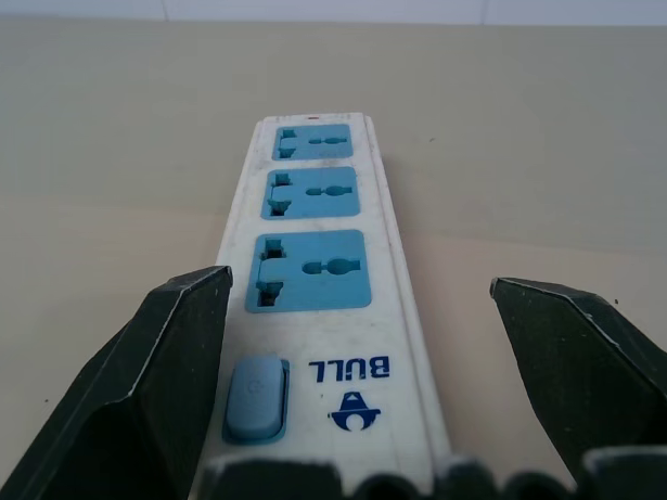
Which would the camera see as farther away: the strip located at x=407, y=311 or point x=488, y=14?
Point x=488, y=14.
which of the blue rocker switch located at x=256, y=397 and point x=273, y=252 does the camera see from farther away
Point x=273, y=252.
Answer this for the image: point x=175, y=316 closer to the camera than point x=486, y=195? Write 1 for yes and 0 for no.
1
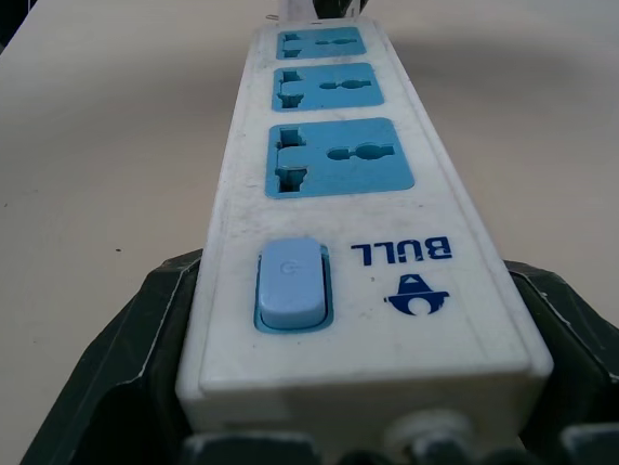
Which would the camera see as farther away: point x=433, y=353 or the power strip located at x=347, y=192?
The power strip located at x=347, y=192.
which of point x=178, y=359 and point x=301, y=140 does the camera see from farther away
Point x=301, y=140.
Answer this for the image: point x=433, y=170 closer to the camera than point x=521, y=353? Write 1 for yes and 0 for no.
0
